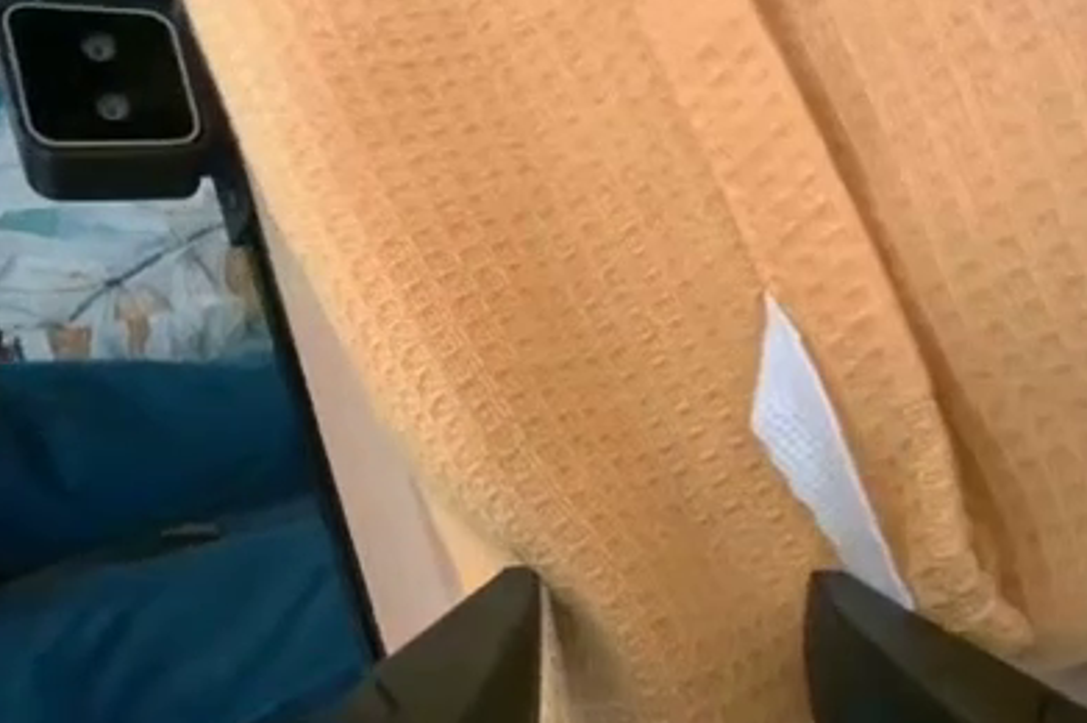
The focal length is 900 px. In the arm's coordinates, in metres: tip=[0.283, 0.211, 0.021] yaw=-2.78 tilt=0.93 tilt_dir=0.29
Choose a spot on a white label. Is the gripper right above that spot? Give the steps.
White label: at (821, 457)
Spot straight below the gripper: (682, 600)
Offset right in the image ~ 0.010 m
Offset up in the image ~ 0.019 m
Image right, in the arm's axes = (cos(yaw), sin(yaw)) = (cos(-2.78), sin(-2.78)) = (-0.935, -0.354)
Image up, in the arm's axes = (-sin(yaw), cos(yaw)) = (0.354, -0.935)
Move = offset right * image right + offset up * image up = 0.010 * (-0.935, -0.354) + 0.019 * (0.354, -0.935) = (-0.003, -0.021) m
New position = tip + move = (0.283, 0.211) + (-0.003, -0.021) = (0.280, 0.190) m
Length of the move = sqrt((-0.003)**2 + (-0.021)**2) = 0.021 m
Lined up (within 0.02 m)? 0.021 >= 0.02, so no
